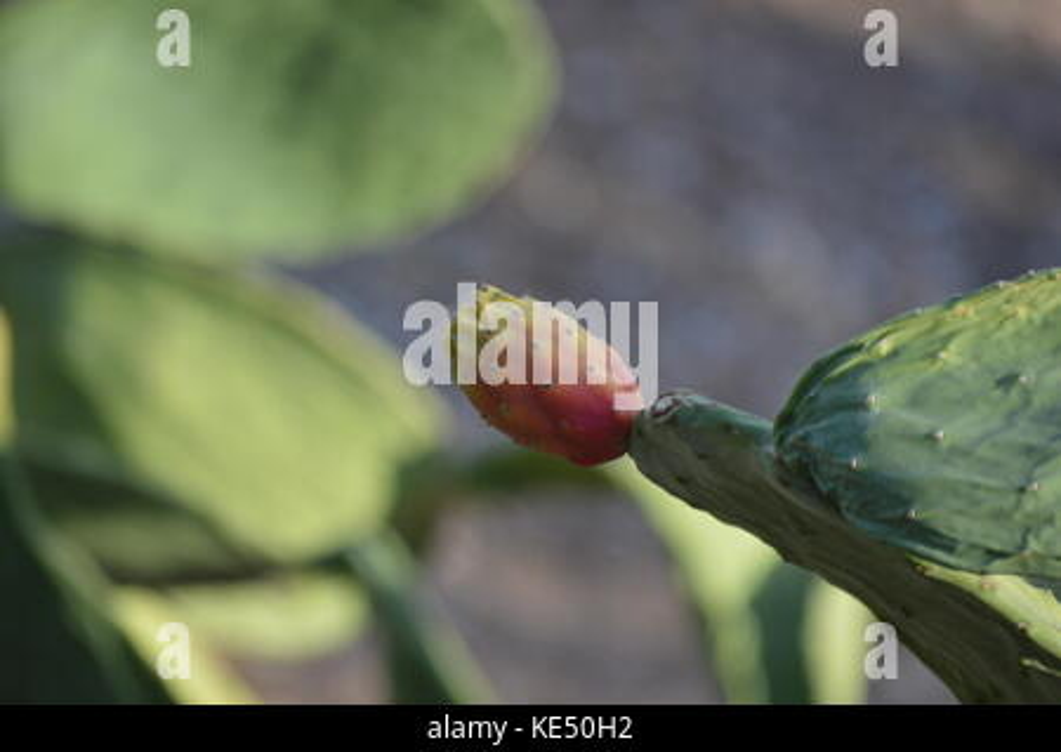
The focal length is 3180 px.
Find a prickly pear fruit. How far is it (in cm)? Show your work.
Pixel: (543, 378)
Edge pixels: (458, 314), (628, 442)
Size in pixels = sqrt((628 - 458)^2 + (442 - 314)^2) = 213 px
Actual size ≈ 6.8 cm
Depth = focal length * actual size / size in pixels = 3180 * 6.8 / 213 = 101.5 cm
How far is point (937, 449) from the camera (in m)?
0.955
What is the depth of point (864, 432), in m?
0.952
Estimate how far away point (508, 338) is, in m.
0.999
